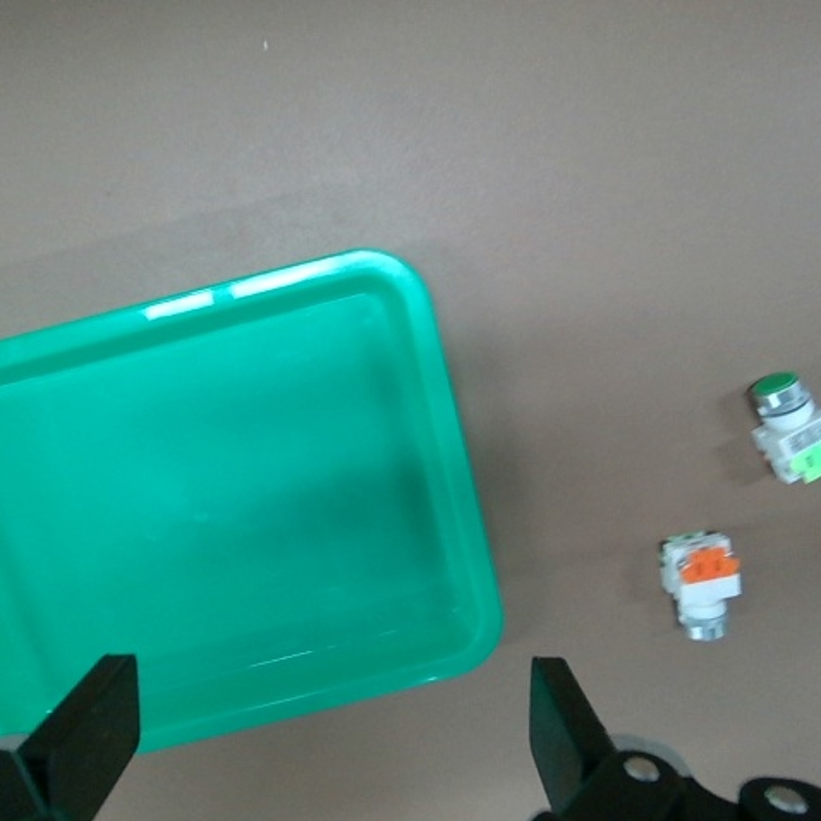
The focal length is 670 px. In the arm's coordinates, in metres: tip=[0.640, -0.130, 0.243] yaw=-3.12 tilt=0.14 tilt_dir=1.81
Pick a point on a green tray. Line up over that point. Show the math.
Green tray: at (210, 481)
Spot straight below the gripper: (348, 433)
Offset right in the picture ≈ -0.086 m
Offset up in the picture ≈ -0.028 m
Picture right, in the arm's axes = (cos(yaw), sin(yaw)) = (cos(-3.12), sin(-3.12)) = (-1.000, -0.022)
Picture up, in the arm's axes = (-sin(yaw), cos(yaw)) = (0.022, -1.000)
Move = offset right × picture right + offset up × picture up = -0.086 × (-1.000, -0.022) + (-0.028) × (0.022, -1.000) = (0.085, 0.030) m
Target = tip + move = (0.640, -0.130) + (0.085, 0.030) = (0.725, -0.100) m
Distance to move = √(0.085² + 0.030²) = 0.090 m
Lined up to begin with (within 0.02 m)? 0.090 ≥ 0.02, so no
